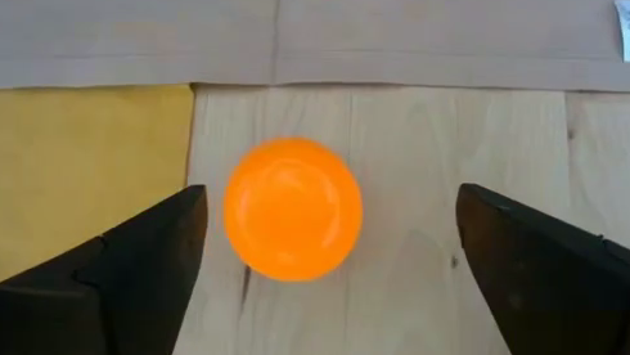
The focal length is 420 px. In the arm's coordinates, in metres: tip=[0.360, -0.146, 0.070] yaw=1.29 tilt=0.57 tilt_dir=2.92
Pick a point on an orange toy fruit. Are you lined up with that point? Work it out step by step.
Orange toy fruit: at (293, 206)
Going straight down, the gripper lands at: (318, 211)
Error right in the picture ≈ -0.009 m
Error up in the picture ≈ 0.002 m
Picture right, in the arm's axes = (cos(yaw), sin(yaw)) = (cos(1.29), sin(1.29)) = (0.277, 0.961)
Picture up, in the arm's axes = (-sin(yaw), cos(yaw)) = (-0.961, 0.277)
Move = error right * picture right + error up * picture up = -0.009 * (0.277, 0.961) + 0.002 * (-0.961, 0.277) = (-0.004, -0.008) m
Target = tip + move = (0.360, -0.146) + (-0.004, -0.008) = (0.356, -0.154) m
Length of the move = sqrt((-0.004)^2 + (-0.008)^2) = 0.009 m
Lined up (within 0.02 m)? 0.009 < 0.02, so yes
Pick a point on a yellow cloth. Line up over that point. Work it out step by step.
Yellow cloth: at (13, 170)
Going straight down, the gripper lands at: (318, 211)
Error right in the picture ≈ -0.127 m
Error up in the picture ≈ 0.018 m
Picture right, in the arm's axes = (cos(yaw), sin(yaw)) = (cos(1.29), sin(1.29)) = (0.277, 0.961)
Picture up, in the arm's axes = (-sin(yaw), cos(yaw)) = (-0.961, 0.277)
Move = error right * picture right + error up * picture up = -0.127 * (0.277, 0.961) + 0.018 * (-0.961, 0.277) = (-0.052, -0.117) m
Target = tip + move = (0.360, -0.146) + (-0.052, -0.117) = (0.308, -0.263) m
Length of the move = sqrt((-0.052)^2 + (-0.117)^2) = 0.128 m
Lined up before the move (within 0.02 m)? 0.128 >= 0.02, so no
